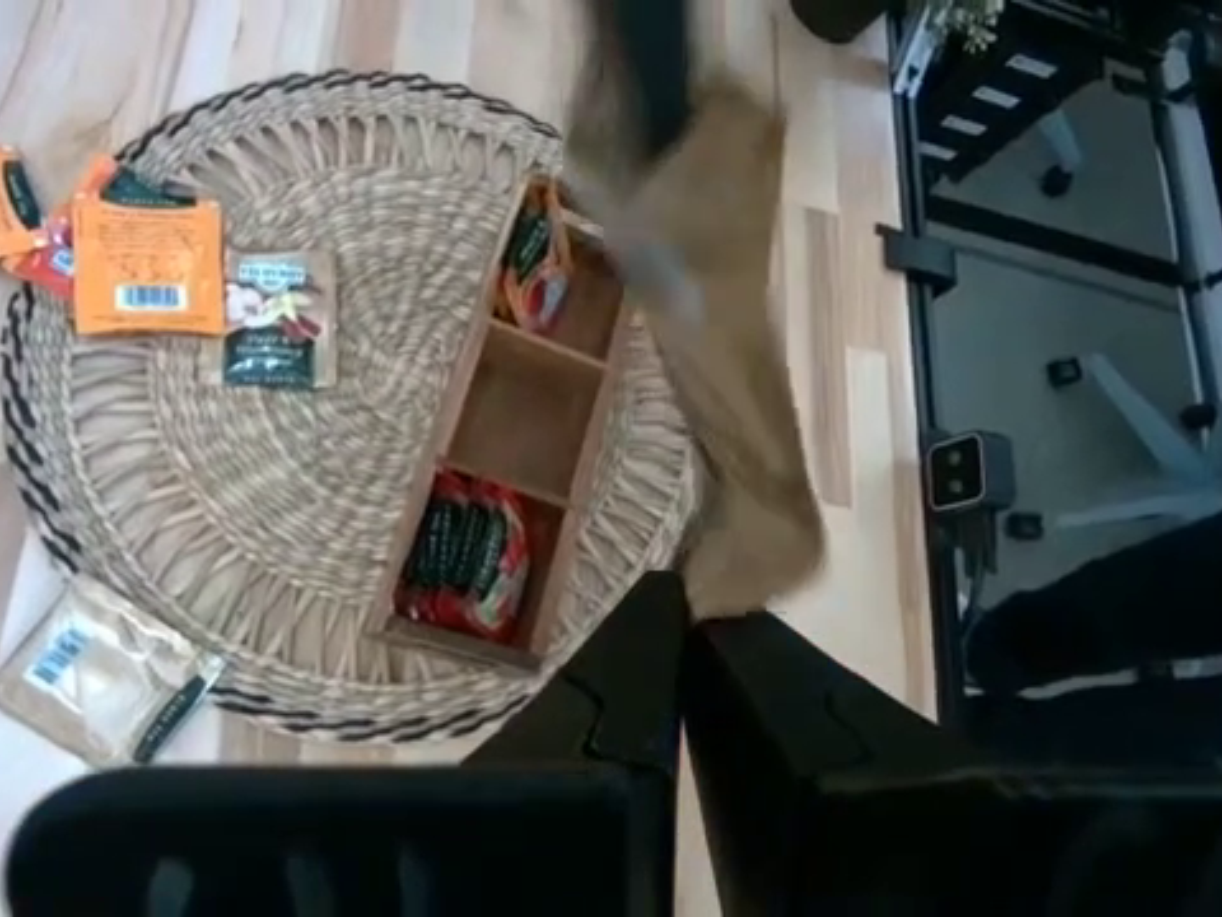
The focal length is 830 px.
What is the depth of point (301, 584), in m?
0.399
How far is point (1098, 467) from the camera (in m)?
1.754
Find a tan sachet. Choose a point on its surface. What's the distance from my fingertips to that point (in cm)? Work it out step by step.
Where the fingertips would meet: pixel (684, 610), depth ≈ 11.0 cm
Tan sachet: pixel (103, 683), depth ≈ 36.2 cm
Ahead = object depth - fingertip depth = 36.2 - 11.0 = 25.2 cm
Right of the fingertips ≈ -23.4 cm
Down from the fingertips ≈ 7.7 cm
Distance = √(ahead² + right² + down²) = √(25.2² + (-23.4)² + 7.7²) = 35.2 cm
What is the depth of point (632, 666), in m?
0.076
